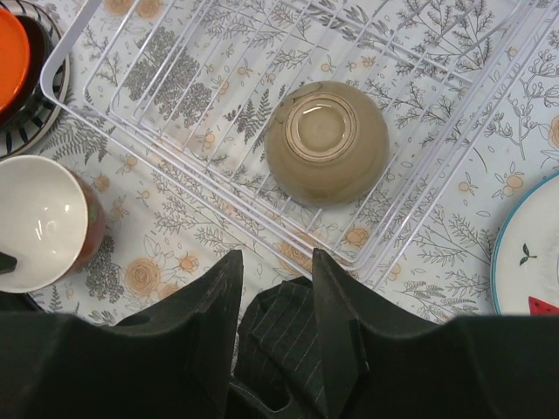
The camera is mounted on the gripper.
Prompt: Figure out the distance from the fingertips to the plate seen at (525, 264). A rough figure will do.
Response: approx 252 millimeters

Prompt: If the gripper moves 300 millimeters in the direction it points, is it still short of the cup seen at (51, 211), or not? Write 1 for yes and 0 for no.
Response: 0

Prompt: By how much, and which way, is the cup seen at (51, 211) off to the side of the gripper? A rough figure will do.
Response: Estimate: 233 millimeters left.

